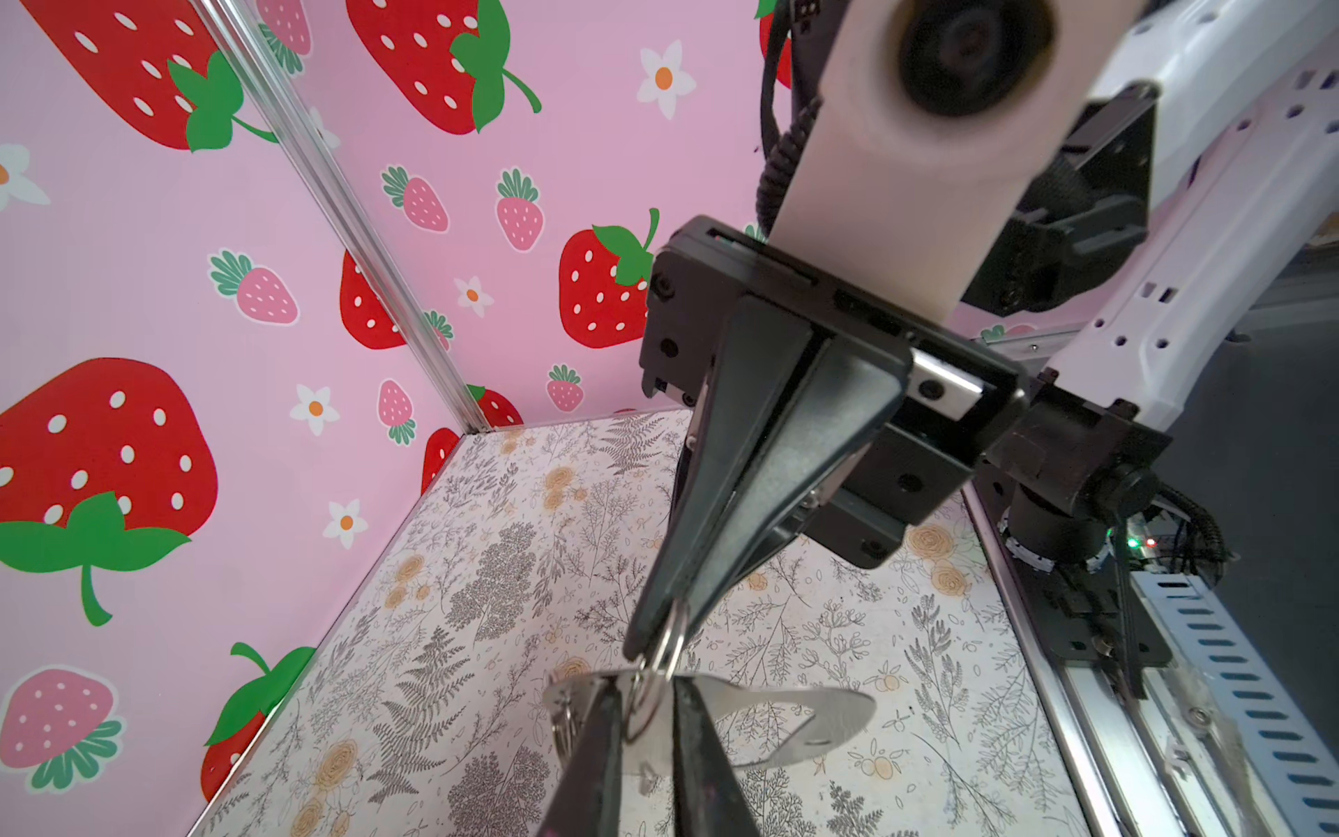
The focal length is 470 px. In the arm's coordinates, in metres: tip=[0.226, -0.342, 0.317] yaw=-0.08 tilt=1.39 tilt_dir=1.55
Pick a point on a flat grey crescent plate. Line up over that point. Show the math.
Flat grey crescent plate: at (811, 713)
Going straight down, the gripper lands at: (645, 710)
Error right in the image ≈ 0.033 m
Error up in the image ≈ 0.120 m
Image right, in the arm's axes = (cos(yaw), sin(yaw)) = (cos(-0.08), sin(-0.08)) = (0.997, -0.080)
Image up, in the arm's axes = (-sin(yaw), cos(yaw)) = (0.080, 0.997)
Move = error right * image right + error up * image up = 0.033 * (0.997, -0.080) + 0.120 * (0.080, 0.997) = (0.043, 0.117) m
New position = tip + move = (0.226, -0.342) + (0.043, 0.117) = (0.269, -0.225) m
Distance to move = sqrt(0.043^2 + 0.117^2) = 0.125 m
Lined up before the move (within 0.02 m)? 0.125 >= 0.02, so no
